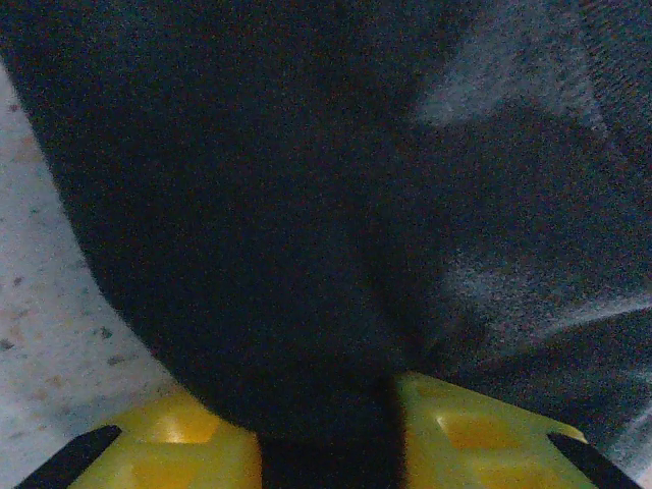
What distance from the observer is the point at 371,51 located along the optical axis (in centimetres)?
7.6

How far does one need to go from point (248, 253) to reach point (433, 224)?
0.138 feet

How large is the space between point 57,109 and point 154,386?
5.3 cm

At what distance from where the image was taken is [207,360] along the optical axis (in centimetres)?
7.1

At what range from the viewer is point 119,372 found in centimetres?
7.5

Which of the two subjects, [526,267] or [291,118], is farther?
[526,267]

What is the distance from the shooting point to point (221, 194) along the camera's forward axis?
0.227 feet

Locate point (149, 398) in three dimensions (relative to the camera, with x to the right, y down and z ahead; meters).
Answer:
(-0.035, 0.031, 0.079)

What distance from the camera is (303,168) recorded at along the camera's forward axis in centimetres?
7.4

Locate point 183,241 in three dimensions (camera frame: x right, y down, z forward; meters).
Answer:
(-0.024, 0.000, 0.068)

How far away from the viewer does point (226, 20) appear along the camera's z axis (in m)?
0.065

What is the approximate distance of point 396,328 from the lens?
0.284ft

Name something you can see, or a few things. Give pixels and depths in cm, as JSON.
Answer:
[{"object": "black cloth", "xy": [306, 204], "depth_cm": 7.5}]

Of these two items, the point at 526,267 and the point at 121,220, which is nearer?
the point at 121,220

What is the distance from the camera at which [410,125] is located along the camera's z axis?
0.083 meters

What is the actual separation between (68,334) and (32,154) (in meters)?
0.031

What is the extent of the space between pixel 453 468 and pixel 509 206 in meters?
0.064
